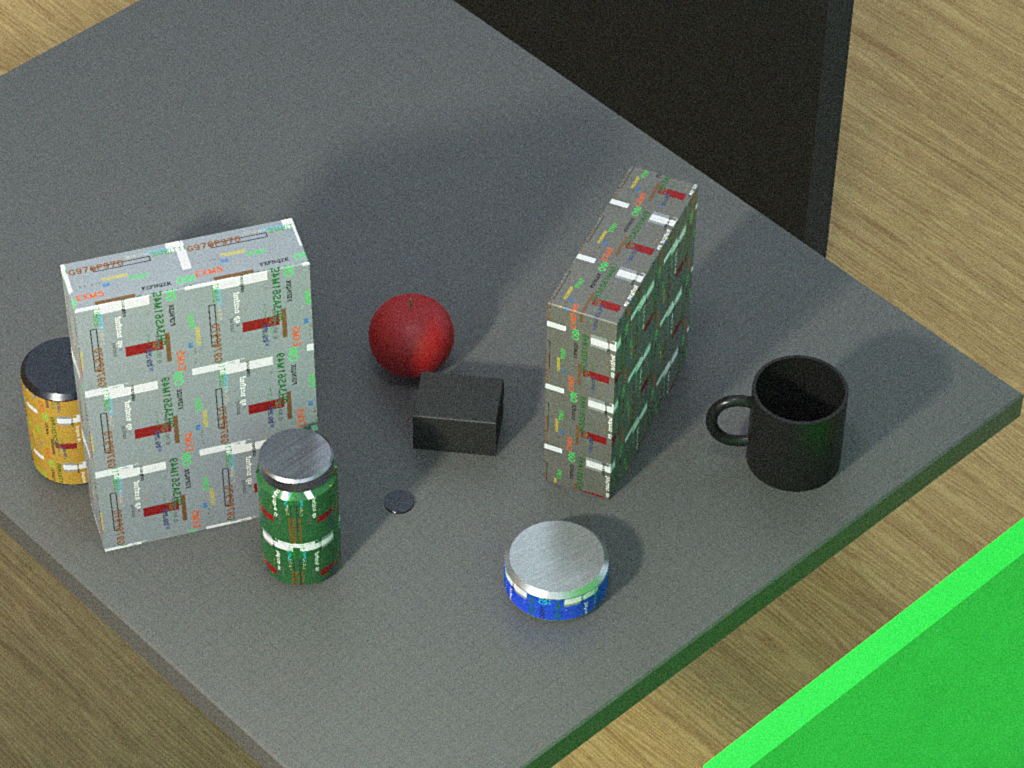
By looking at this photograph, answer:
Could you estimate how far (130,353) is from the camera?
247.5 cm

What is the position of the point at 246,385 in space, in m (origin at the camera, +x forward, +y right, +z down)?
(2.539, -0.212, 0.001)

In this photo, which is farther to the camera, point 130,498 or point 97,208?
point 97,208

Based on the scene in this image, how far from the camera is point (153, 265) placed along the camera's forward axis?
8.073 ft

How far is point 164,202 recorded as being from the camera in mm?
2923

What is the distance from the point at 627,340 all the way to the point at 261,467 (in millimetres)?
312

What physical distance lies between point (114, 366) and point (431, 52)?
709 millimetres

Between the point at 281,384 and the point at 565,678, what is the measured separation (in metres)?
0.33

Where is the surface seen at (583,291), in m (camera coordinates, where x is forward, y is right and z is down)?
(2.546, 0.057, -0.074)

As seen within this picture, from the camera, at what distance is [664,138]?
3968 millimetres

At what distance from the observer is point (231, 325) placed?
8.159 ft

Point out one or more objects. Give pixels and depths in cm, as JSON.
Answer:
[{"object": "box", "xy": [618, 331], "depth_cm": 253.2}]

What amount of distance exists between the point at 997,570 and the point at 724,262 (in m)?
0.86

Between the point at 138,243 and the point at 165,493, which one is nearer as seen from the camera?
the point at 165,493

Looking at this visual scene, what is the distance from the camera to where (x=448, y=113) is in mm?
3013

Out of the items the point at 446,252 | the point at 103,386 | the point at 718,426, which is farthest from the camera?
the point at 446,252

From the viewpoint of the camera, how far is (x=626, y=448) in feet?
8.77

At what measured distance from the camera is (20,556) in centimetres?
357.8
